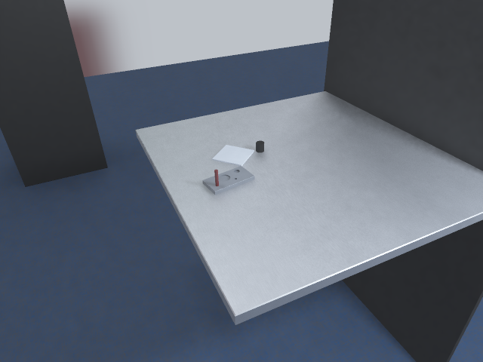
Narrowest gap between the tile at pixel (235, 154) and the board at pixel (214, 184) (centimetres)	1.6
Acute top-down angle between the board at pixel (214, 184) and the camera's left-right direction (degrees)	34
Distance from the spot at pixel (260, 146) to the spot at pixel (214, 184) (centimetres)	23.7
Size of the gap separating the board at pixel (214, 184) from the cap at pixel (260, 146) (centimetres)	11.3
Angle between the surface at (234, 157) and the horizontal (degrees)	0
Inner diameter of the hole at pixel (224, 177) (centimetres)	3.5
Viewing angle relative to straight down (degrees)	56
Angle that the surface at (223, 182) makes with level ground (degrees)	6
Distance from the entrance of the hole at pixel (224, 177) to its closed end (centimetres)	0.4
